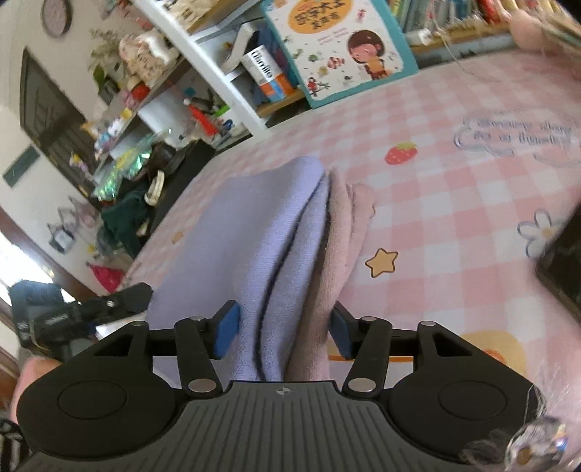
Input: Less than 25 cm between the lens and the spot at [246, 40]? Answer yes or no.
Output: No.
Input: What distance is the pink checked cover at [454, 218] from the camera at? Reply in plain English.
Output: I'd say 17.3 cm.
Input: Of the two, the spot at [291, 114] and the spot at [302, 192], which one is farther back? Reply in plain English.
Output: It would be the spot at [291, 114].
Input: How far is the spot at [278, 149] from me, looking through this camera? Reply in plain English.
Output: The spot at [278, 149] sits about 48.2 cm away.
Input: Kindly provide the distance between the spot at [291, 114] and the pink checked cover at [454, 218]. Reply in plain English.
Output: 55.7 cm
Input: Checking: how far is the spot at [118, 141] from my camera right now? Reply in plain English.
Output: I'd say 102.5 cm.
Input: How much further from the camera does the spot at [59, 273] appear to be than the spot at [202, 355]? Reply in plain English.
Output: by 184.5 cm
